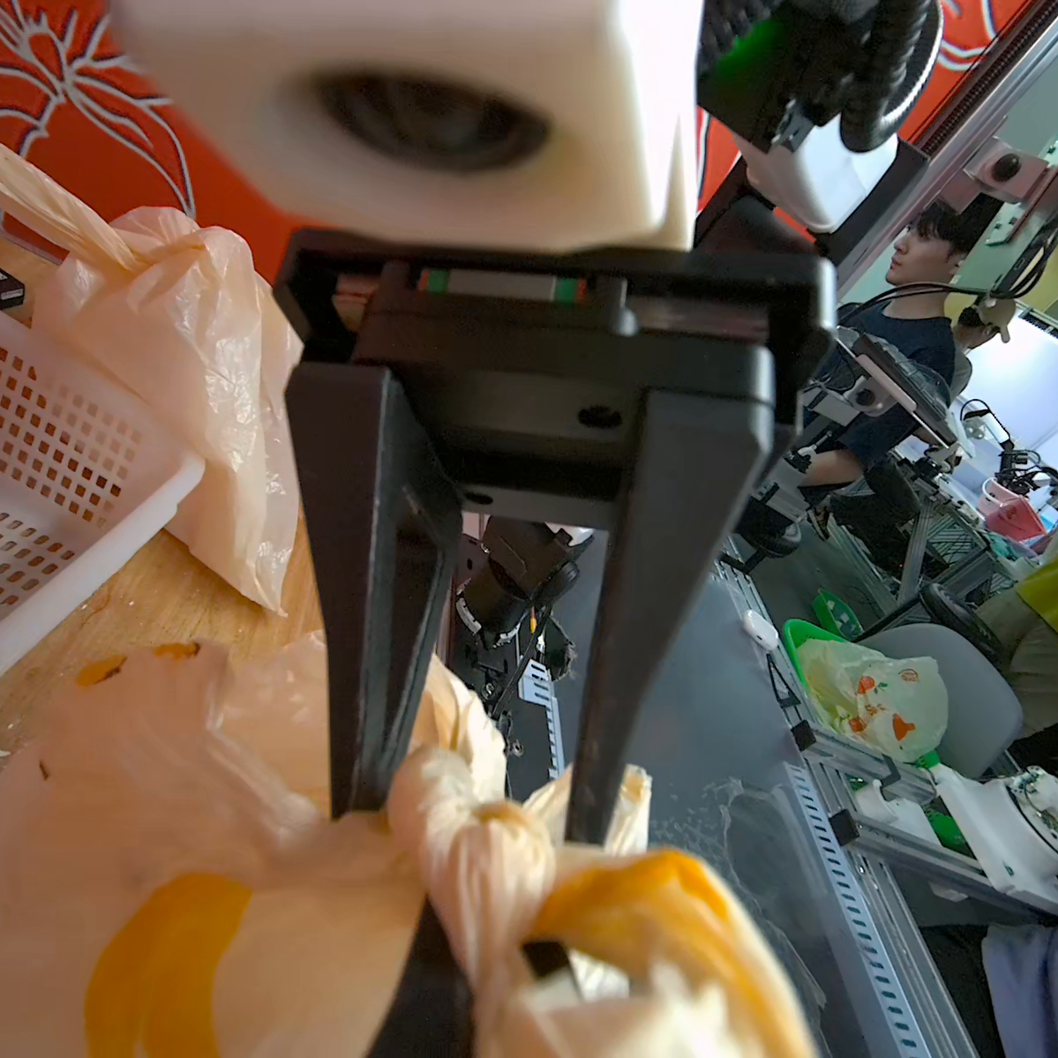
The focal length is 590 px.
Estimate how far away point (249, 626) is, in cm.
45.1
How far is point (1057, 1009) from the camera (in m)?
0.681
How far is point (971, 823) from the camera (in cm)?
79.2
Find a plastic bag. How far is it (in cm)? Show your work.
Pixel: (158, 298)
Edges: (86, 358), (249, 250)
Size in pixels = sqrt((249 - 86)^2 + (358 - 250)^2) = 196 px
Real size ≈ 12.5 cm
Distance = focal length * real size / size in pixels = 590 * 12.5 / 196 = 37.6 cm
